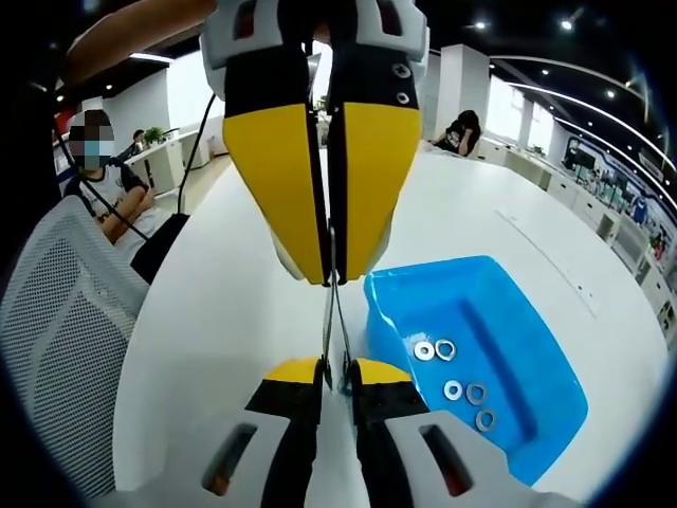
Query: Camera-to-spot at (187,189) range?
Result: 2469 mm
Query: How much distance lies between the spot at (176,192) and the spot at (311,388), point to point?
Result: 1111 mm
Query: I'd like the distance from the camera to the spot at (172,293).
Result: 188 mm
Query: Between the spot at (439,145) and the spot at (176,192), what's closest to the camera?
Result: The spot at (176,192)
Query: From this vantage point, how far off is the spot at (452,349)?
Result: 150 mm
Query: Farther one, the spot at (311,388) or the spot at (358,280)?
Result: The spot at (358,280)
Query: I need the actual distance from the spot at (358,280) to the spot at (187,189), not the on-screen one.
Result: 3245 mm
Query: Between the spot at (439,145) and the spot at (452,349), how far is it?
Result: 2344 mm
